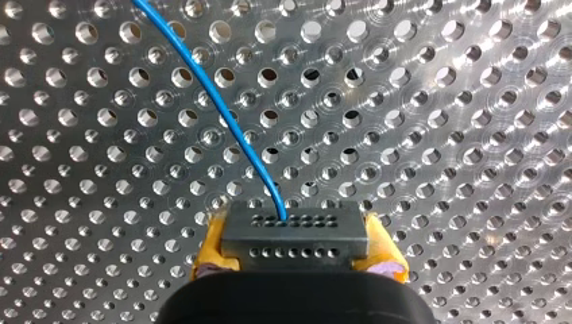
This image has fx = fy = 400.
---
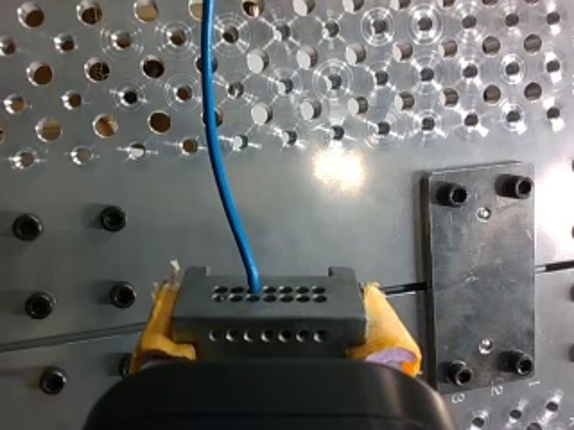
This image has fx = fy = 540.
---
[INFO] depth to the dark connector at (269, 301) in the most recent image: 11.9 centimetres
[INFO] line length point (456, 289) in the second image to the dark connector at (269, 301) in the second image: 14.5 centimetres
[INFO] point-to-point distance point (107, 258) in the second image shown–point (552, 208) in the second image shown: 19.7 centimetres
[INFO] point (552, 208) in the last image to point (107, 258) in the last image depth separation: 4.6 centimetres
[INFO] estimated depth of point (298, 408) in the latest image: 7.5 centimetres
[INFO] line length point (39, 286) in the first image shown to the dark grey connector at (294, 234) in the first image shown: 22.5 centimetres
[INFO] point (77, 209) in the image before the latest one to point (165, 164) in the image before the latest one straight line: 6.2 centimetres
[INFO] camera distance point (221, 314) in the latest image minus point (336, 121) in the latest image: -11.0 centimetres
